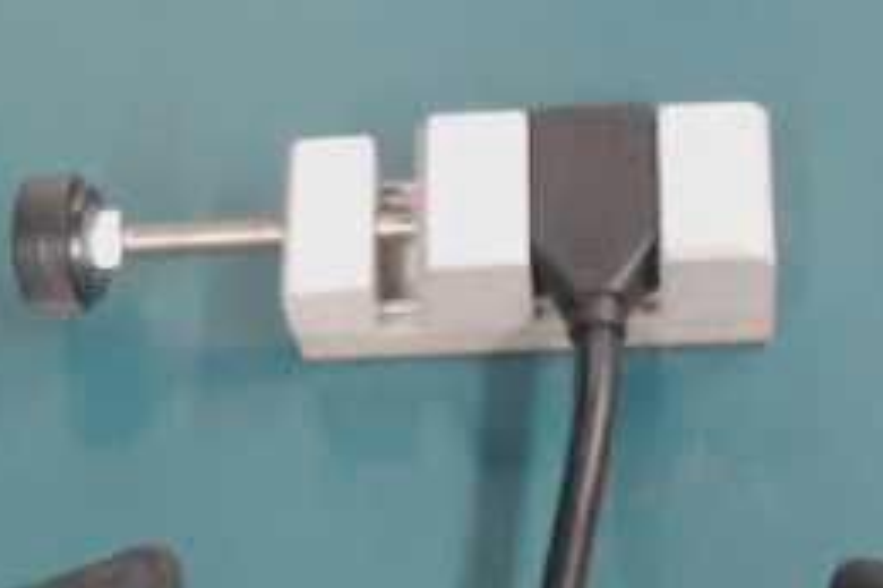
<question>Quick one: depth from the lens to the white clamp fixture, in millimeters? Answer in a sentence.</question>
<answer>The distance between the lens and the white clamp fixture is 284 millimeters.</answer>
